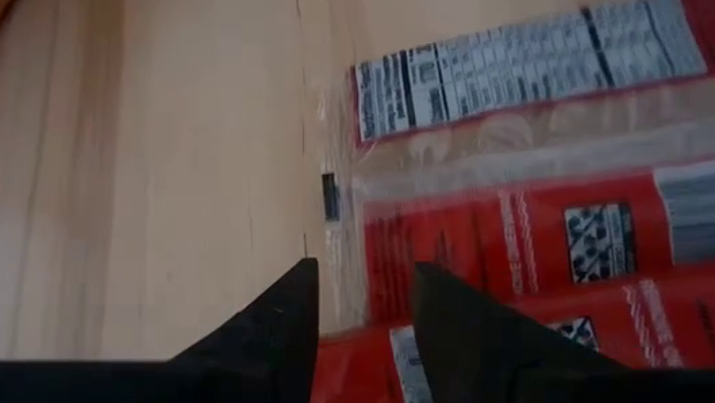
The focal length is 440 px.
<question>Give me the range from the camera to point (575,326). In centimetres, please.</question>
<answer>12.3 centimetres.</answer>
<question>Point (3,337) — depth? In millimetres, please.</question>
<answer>187 millimetres.</answer>
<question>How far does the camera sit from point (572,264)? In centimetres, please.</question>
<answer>13.2 centimetres.</answer>
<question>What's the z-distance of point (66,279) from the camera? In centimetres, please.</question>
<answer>18.8 centimetres.</answer>
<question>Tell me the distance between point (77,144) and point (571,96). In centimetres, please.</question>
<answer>22.0 centimetres.</answer>
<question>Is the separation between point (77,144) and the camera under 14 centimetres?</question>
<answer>No.</answer>
